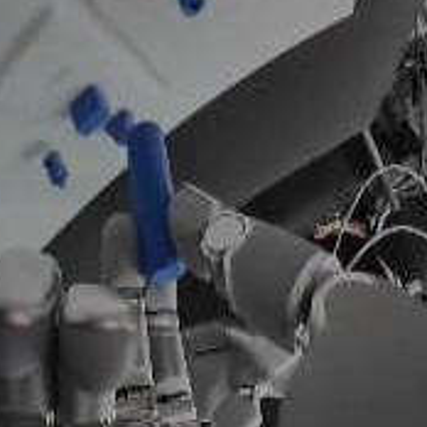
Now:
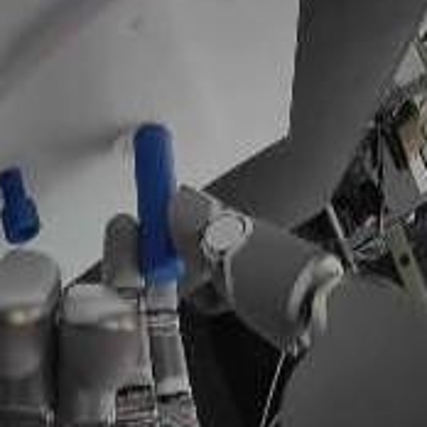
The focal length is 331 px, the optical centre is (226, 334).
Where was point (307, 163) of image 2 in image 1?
[362, 57]
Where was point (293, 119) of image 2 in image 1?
[355, 4]
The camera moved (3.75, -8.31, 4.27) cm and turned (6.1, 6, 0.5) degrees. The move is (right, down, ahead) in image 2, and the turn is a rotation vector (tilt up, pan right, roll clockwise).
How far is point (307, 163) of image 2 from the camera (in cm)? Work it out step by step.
Same point in image 1: (362, 57)
Lens distortion: too large to triangulate
Depth by eye ≈ 30.4 cm
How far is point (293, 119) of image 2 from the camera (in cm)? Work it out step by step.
Same point in image 1: (355, 4)
Lens distortion: too large to triangulate
Depth by eye ≈ 20.4 cm
